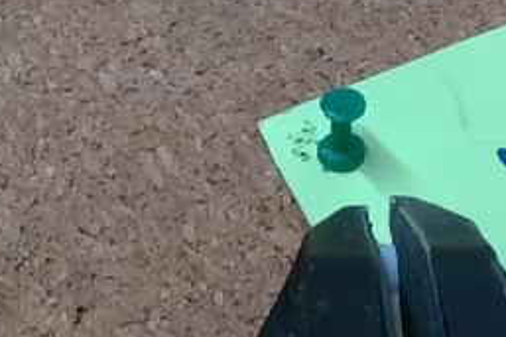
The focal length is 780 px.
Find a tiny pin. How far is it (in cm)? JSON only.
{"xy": [341, 129], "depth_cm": 12.1}
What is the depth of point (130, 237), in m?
0.119
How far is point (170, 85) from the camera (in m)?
0.135
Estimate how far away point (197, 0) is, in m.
0.146
